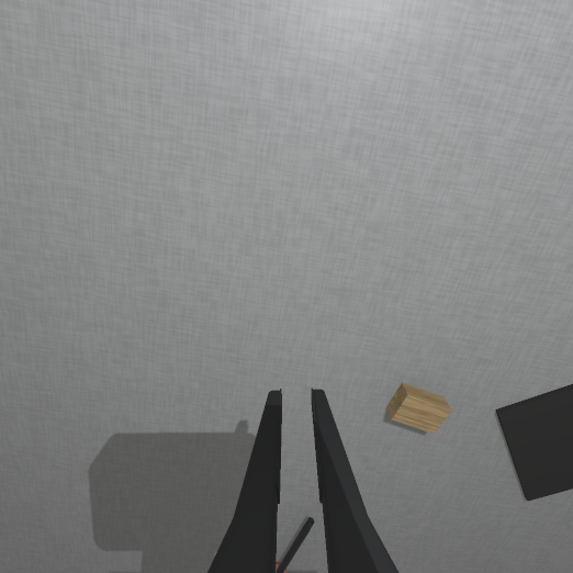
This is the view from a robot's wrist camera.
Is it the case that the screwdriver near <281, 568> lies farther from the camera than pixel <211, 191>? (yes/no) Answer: Yes
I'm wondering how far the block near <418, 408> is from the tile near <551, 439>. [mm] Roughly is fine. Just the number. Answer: 109
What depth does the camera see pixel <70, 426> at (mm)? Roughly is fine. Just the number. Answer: 255
